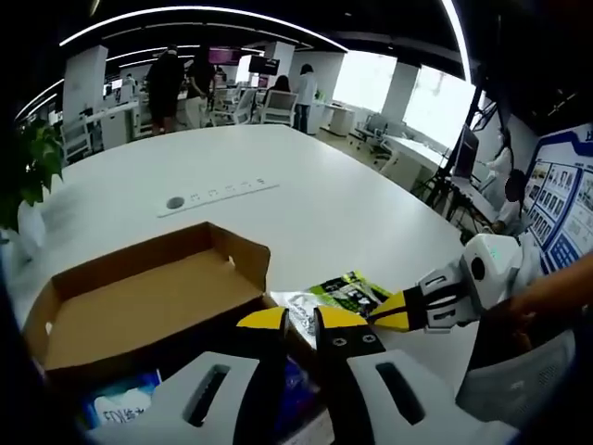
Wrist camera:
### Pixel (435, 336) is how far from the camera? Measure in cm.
22.5 cm

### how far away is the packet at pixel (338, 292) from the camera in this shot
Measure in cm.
25.5 cm

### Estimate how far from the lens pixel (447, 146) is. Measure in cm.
329.5 cm

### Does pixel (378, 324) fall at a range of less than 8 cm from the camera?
no

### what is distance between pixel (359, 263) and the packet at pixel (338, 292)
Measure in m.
0.092 m

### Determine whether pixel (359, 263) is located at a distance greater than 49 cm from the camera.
no

